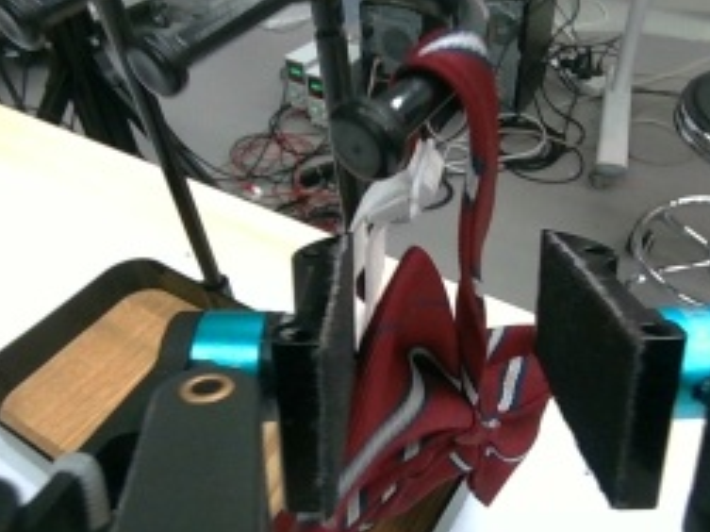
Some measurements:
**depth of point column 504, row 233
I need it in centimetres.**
135.9cm

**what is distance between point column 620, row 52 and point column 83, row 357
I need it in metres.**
1.623m

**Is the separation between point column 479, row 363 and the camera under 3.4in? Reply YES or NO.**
NO

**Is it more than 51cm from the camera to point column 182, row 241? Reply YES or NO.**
NO

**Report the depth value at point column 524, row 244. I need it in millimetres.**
1329mm

